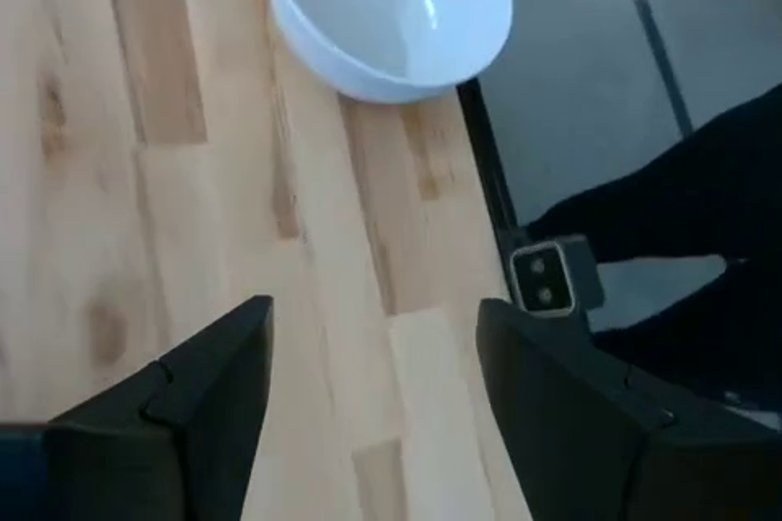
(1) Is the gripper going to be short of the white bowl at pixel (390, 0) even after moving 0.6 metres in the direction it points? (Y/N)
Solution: N
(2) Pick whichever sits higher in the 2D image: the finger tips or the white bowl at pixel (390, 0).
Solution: the white bowl at pixel (390, 0)
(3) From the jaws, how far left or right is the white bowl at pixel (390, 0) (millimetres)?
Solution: 24 millimetres to the right
